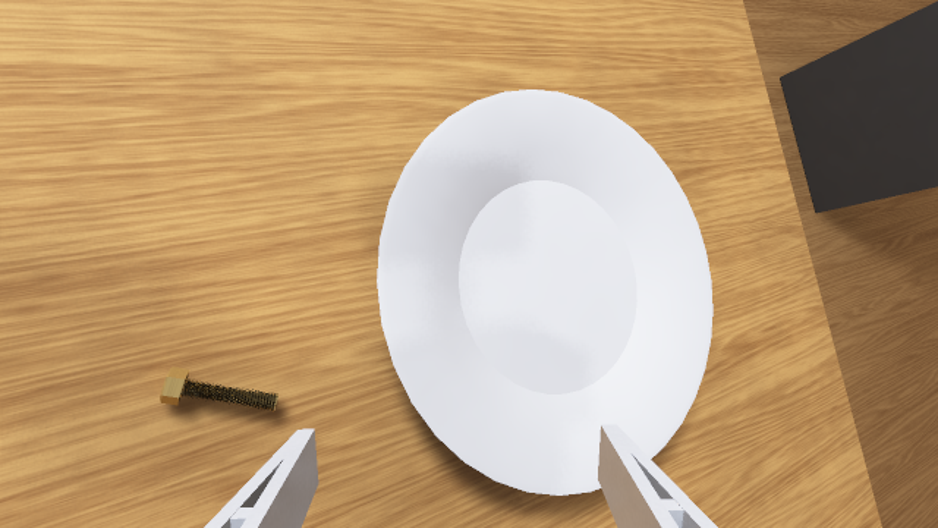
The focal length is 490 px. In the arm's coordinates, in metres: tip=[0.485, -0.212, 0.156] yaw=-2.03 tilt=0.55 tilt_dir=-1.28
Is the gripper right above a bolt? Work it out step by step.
Bolt: at (211, 392)
Going straight down, the gripper lands at: (376, 411)
Gap right in the image ≈ -0.053 m
Gap up in the image ≈ 0.011 m
Image right, in the arm's axes = (cos(yaw), sin(yaw)) = (cos(-2.03), sin(-2.03)) = (-0.443, -0.896)
Image up, in the arm's axes = (-sin(yaw), cos(yaw)) = (0.896, -0.443)
Move = gap right × image right + gap up × image up = -0.053 × (-0.443, -0.896) + 0.011 × (0.896, -0.443) = (0.033, 0.043) m
Target = tip + move = (0.485, -0.212) + (0.033, 0.043) = (0.518, -0.169) m
Length of the move = √(0.033² + 0.043²) = 0.054 m
Lined up (within 0.02 m)? 0.054 ≥ 0.02, so no
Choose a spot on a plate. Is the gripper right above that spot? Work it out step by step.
Plate: at (543, 289)
Going straight down, the gripper lands at: (376, 411)
Gap right in the image ≈ 0.072 m
Gap up in the image ≈ 0.047 m
Image right, in the arm's axes = (cos(yaw), sin(yaw)) = (cos(-2.03), sin(-2.03)) = (-0.443, -0.896)
Image up, in the arm's axes = (-sin(yaw), cos(yaw)) = (0.896, -0.443)
Move = gap right × image right + gap up × image up = 0.072 × (-0.443, -0.896) + 0.047 × (0.896, -0.443) = (0.010, -0.085) m
Target = tip + move = (0.485, -0.212) + (0.010, -0.085) = (0.495, -0.297) m
Length of the move = √(0.010² + (-0.085)²) = 0.086 m
Lined up (within 0.02 m)? 0.086 ≥ 0.02, so no
